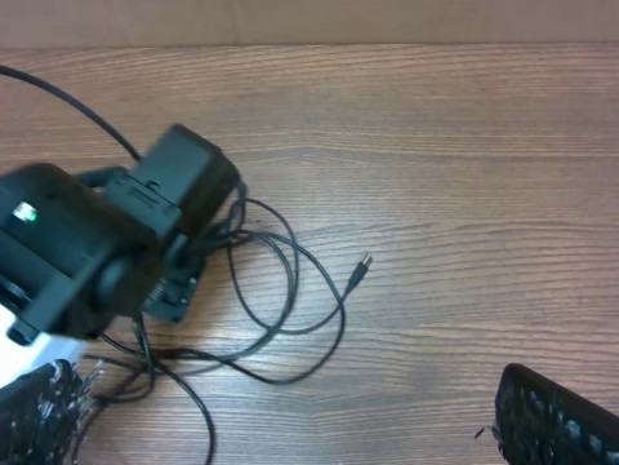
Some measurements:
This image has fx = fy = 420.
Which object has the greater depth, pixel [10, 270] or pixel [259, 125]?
pixel [259, 125]

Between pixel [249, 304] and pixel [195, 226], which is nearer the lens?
pixel [195, 226]

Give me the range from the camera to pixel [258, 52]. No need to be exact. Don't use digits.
five hundred sixty-three millimetres

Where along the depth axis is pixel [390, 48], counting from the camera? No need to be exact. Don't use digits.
five hundred sixty-nine millimetres

